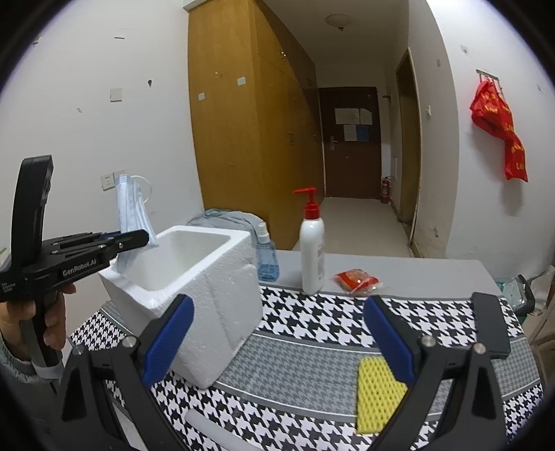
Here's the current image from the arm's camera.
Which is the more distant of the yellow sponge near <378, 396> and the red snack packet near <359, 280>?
The red snack packet
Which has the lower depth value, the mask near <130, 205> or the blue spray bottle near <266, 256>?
The mask
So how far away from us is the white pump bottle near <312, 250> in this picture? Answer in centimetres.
36.0 centimetres
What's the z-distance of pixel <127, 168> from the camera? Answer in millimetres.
992 millimetres
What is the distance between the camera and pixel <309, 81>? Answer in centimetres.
251.3 centimetres
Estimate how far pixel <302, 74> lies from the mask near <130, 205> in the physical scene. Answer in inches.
114.1 inches
